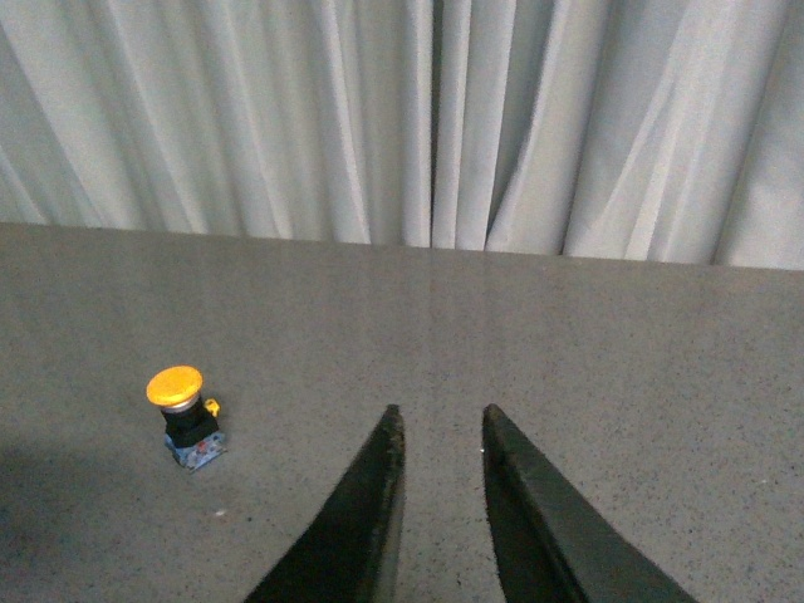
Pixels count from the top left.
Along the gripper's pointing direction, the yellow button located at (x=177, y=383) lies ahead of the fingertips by 21 cm.
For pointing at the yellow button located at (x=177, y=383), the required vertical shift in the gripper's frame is down.
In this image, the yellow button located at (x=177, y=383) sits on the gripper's left.
